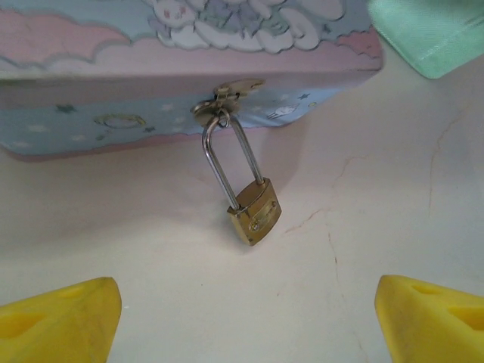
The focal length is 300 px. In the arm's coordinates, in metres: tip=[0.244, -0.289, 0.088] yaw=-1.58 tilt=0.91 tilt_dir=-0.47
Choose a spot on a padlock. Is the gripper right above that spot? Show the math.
Padlock: pixel (254, 211)
Where the gripper would land: (182, 285)
Gap right in the image ≈ 0.031 m
Gap up in the image ≈ 0.037 m
Image right, in the arm's axes = (cos(yaw), sin(yaw)) = (cos(-1.58), sin(-1.58)) = (-0.009, -1.000)
Image up, in the arm's axes = (-sin(yaw), cos(yaw)) = (1.000, -0.009)
Move = gap right × image right + gap up × image up = 0.031 × (-0.009, -1.000) + 0.037 × (1.000, -0.009) = (0.037, -0.031) m
New position = tip + move = (0.244, -0.289) + (0.037, -0.031) = (0.281, -0.320) m
Length of the move = √(0.037² + (-0.031)²) = 0.048 m
Lined up (within 0.02 m)? 0.048 ≥ 0.02, so no
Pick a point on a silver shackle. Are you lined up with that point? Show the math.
Silver shackle: pixel (231, 120)
Where the gripper would land: (182, 285)
Gap right in the image ≈ 0.005 m
Gap up in the image ≈ 0.073 m
Image right, in the arm's axes = (cos(yaw), sin(yaw)) = (cos(-1.58), sin(-1.58)) = (-0.009, -1.000)
Image up, in the arm's axes = (-sin(yaw), cos(yaw)) = (1.000, -0.009)
Move = gap right × image right + gap up × image up = 0.005 × (-0.009, -1.000) + 0.073 × (1.000, -0.009) = (0.073, -0.006) m
New position = tip + move = (0.244, -0.289) + (0.073, -0.006) = (0.317, -0.295) m
Length of the move = √(0.073² + (-0.006)²) = 0.073 m
Lined up (within 0.02 m)? 0.073 ≥ 0.02, so no
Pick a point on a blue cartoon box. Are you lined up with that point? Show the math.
Blue cartoon box: pixel (101, 75)
Where the gripper would land: (182, 285)
Gap right in the image ≈ -0.051 m
Gap up in the image ≈ 0.058 m
Image right, in the arm's axes = (cos(yaw), sin(yaw)) = (cos(-1.58), sin(-1.58)) = (-0.009, -1.000)
Image up, in the arm's axes = (-sin(yaw), cos(yaw)) = (1.000, -0.009)
Move = gap right × image right + gap up × image up = -0.051 × (-0.009, -1.000) + 0.058 × (1.000, -0.009) = (0.058, 0.050) m
New position = tip + move = (0.244, -0.289) + (0.058, 0.050) = (0.302, -0.239) m
Length of the move = √(0.058² + 0.050²) = 0.077 m
Lined up (within 0.02 m)? 0.077 ≥ 0.02, so no
